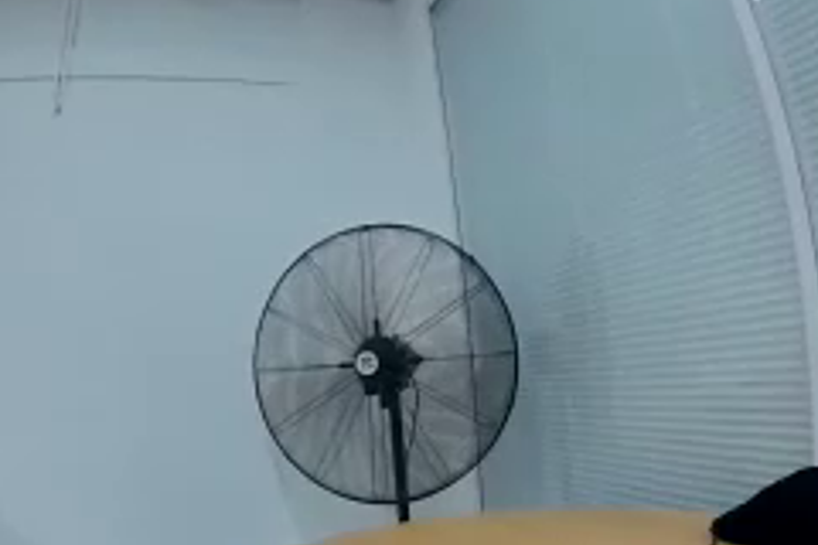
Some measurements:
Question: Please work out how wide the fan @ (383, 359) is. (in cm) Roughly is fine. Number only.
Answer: 72

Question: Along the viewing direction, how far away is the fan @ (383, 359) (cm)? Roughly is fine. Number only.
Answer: 137

